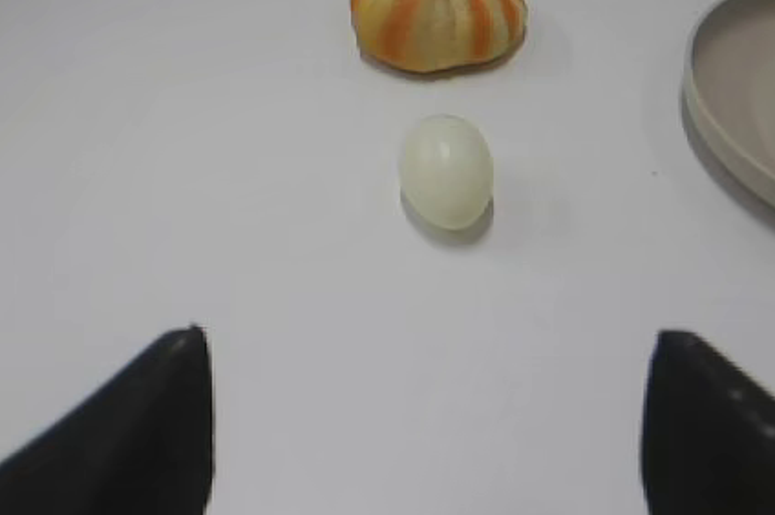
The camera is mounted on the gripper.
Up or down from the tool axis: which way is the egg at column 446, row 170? down
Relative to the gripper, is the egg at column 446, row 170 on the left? no
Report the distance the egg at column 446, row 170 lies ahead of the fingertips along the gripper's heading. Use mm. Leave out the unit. 300
